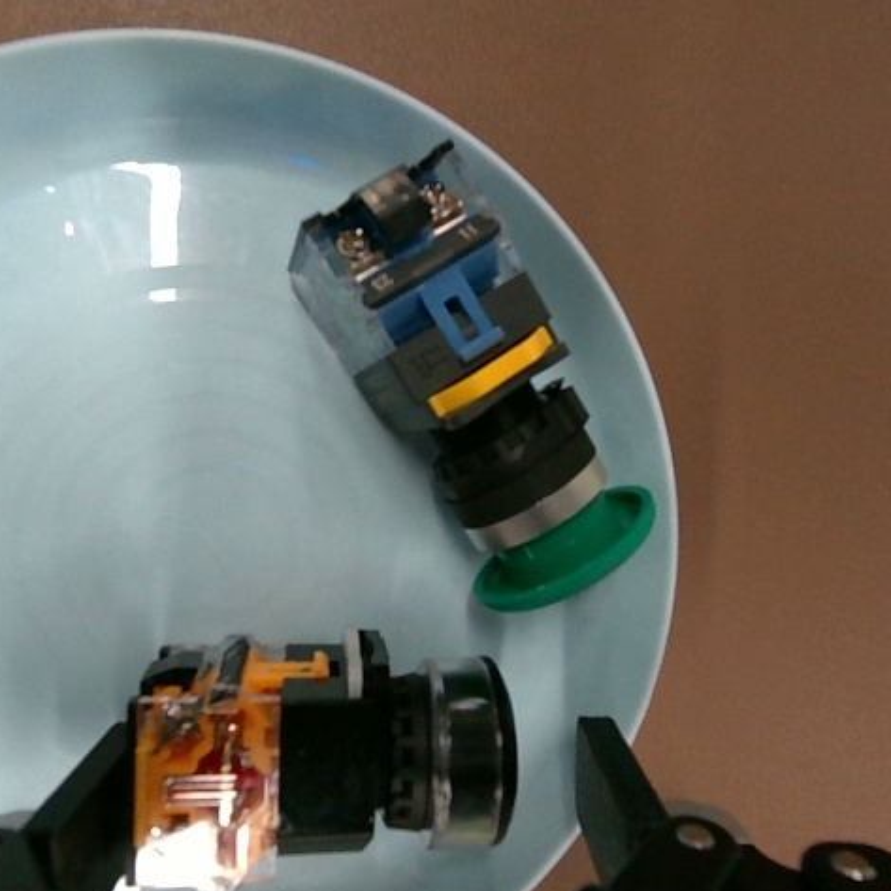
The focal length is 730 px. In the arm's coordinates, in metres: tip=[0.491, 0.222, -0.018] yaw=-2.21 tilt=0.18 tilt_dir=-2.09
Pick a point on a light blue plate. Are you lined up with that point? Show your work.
Light blue plate: pixel (93, 447)
Spot straight below the gripper: (369, 736)
Error right in the picture ~ -0.053 m
Error up in the picture ~ 0.066 m
Picture right, in the arm's axes = (cos(yaw), sin(yaw)) = (cos(-2.21), sin(-2.21)) = (-0.597, -0.803)
Picture up, in the arm's axes = (-sin(yaw), cos(yaw)) = (0.803, -0.597)
Move = error right * picture right + error up * picture up = -0.053 * (-0.597, -0.803) + 0.066 * (0.803, -0.597) = (0.085, 0.003) m
New position = tip + move = (0.491, 0.222) + (0.085, 0.003) = (0.576, 0.225) m
Length of the move = sqrt(0.085**2 + 0.003**2) = 0.085 m
Lined up (within 0.02 m)? 0.085 >= 0.02, so no
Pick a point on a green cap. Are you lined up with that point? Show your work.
Green cap: pixel (562, 564)
Spot straight below the gripper: (369, 736)
Error right in the picture ~ 0.032 m
Error up in the picture ~ 0.045 m
Picture right, in the arm's axes = (cos(yaw), sin(yaw)) = (cos(-2.21), sin(-2.21)) = (-0.597, -0.803)
Picture up, in the arm's axes = (-sin(yaw), cos(yaw)) = (0.803, -0.597)
Move = error right * picture right + error up * picture up = 0.032 * (-0.597, -0.803) + 0.045 * (0.803, -0.597) = (0.017, -0.053) m
New position = tip + move = (0.491, 0.222) + (0.017, -0.053) = (0.508, 0.169) m
Length of the move = sqrt(0.017**2 + (-0.053)**2) = 0.056 m
Lined up (within 0.02 m)? 0.056 >= 0.02, so no
